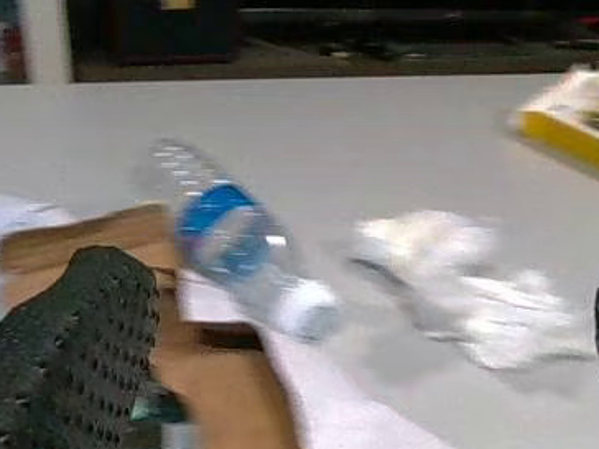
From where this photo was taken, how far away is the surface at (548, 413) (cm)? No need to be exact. 29 centimeters
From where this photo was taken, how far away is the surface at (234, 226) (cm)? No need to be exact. 34 centimeters
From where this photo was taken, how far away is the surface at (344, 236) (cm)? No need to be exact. 43 centimeters
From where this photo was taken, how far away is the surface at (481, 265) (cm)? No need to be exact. 38 centimeters
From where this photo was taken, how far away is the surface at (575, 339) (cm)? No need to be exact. 32 centimeters
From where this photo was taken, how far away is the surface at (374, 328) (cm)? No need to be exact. 34 centimeters
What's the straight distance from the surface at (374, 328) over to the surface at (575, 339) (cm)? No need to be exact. 10 centimeters
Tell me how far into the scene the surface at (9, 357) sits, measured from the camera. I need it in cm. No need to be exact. 7 centimeters
